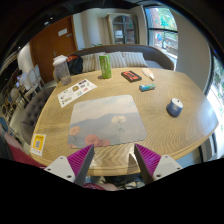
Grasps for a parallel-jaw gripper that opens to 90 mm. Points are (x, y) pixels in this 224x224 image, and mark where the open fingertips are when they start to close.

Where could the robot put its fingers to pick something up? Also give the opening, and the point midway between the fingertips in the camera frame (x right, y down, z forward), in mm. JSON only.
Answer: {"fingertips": [[166, 103], [181, 114]], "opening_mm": 85, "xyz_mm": [257, -12, 294]}

